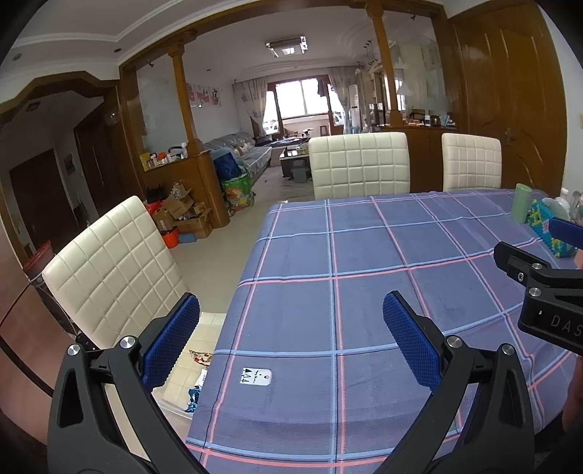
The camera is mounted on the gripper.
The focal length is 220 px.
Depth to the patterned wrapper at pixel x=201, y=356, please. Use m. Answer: 0.6
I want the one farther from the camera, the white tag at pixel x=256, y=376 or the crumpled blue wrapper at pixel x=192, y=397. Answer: crumpled blue wrapper
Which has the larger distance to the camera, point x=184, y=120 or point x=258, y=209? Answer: point x=258, y=209
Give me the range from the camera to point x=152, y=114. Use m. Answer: 2.0
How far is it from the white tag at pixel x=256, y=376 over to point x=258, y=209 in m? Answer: 2.6
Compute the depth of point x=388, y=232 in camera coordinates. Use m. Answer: 0.5
